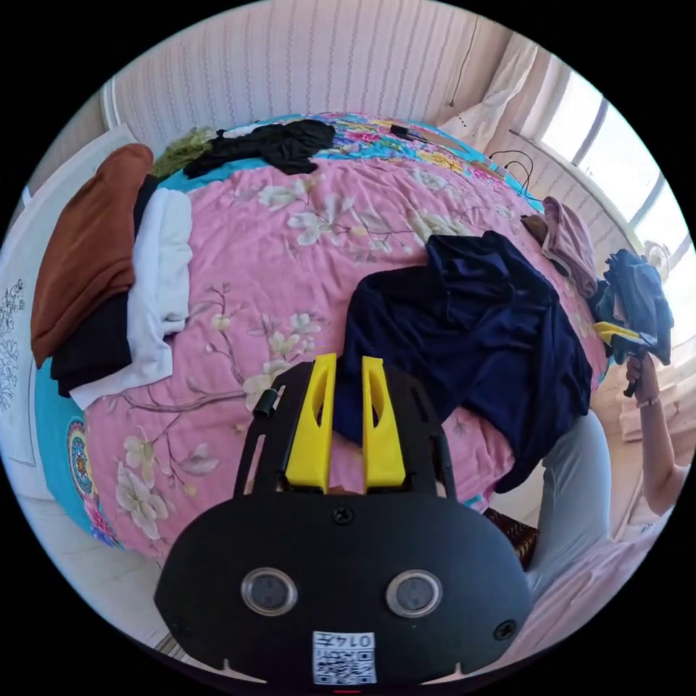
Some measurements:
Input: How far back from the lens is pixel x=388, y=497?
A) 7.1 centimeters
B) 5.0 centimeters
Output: B
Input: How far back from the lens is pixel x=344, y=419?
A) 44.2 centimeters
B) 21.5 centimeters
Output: B
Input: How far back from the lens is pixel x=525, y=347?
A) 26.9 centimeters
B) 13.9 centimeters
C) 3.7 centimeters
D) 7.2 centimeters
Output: A
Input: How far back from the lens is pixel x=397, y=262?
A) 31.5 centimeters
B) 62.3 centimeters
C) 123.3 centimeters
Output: A
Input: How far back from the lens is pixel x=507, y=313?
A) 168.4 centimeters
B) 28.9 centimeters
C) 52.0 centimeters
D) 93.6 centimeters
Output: B
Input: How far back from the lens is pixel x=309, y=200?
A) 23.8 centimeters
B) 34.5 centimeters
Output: B
